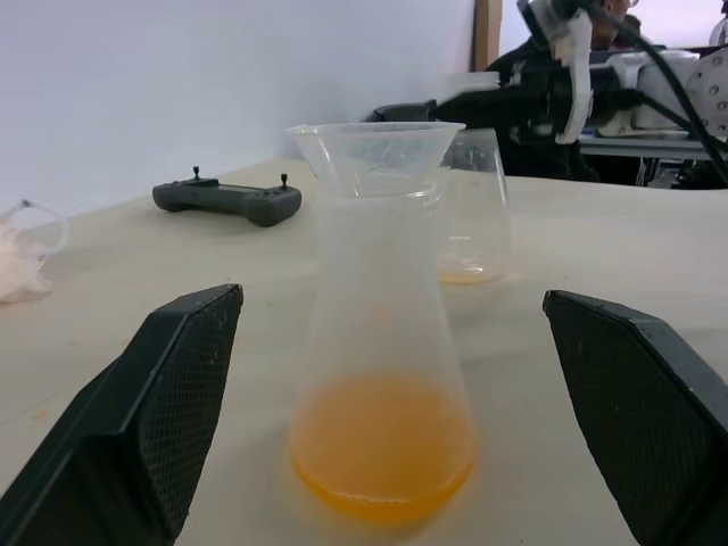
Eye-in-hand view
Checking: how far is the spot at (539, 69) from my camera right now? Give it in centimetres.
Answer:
About 29.8 centimetres from the camera.
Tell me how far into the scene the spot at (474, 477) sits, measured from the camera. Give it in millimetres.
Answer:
Its depth is about 192 millimetres.
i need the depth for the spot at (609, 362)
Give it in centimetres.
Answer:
Around 7.6 centimetres.
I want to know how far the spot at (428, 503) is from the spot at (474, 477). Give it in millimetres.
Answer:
They're about 25 millimetres apart.
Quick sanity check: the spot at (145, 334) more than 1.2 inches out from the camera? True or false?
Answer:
True.
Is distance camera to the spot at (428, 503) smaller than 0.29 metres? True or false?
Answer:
True.
